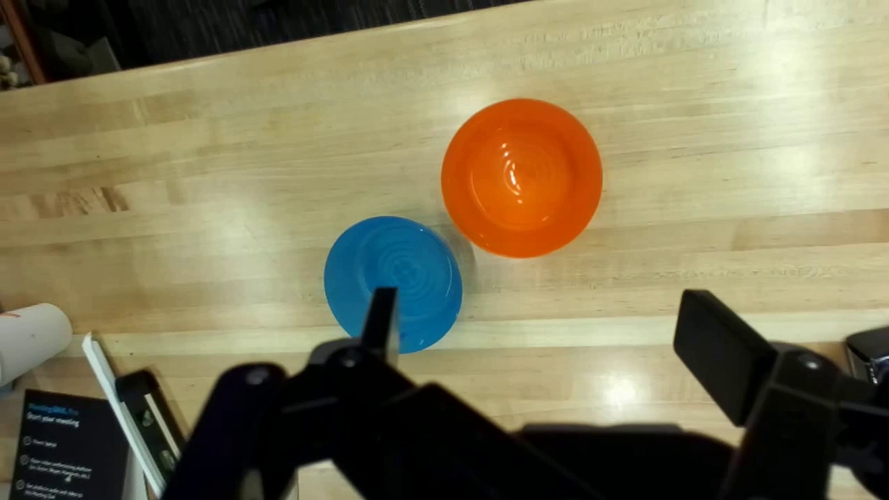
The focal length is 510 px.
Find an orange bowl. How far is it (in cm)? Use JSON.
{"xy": [521, 178], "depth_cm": 42.7}
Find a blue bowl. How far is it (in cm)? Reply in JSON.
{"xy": [417, 267], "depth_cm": 45.9}
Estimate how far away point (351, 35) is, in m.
0.426
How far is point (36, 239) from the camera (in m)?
0.542
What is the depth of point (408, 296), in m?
0.472
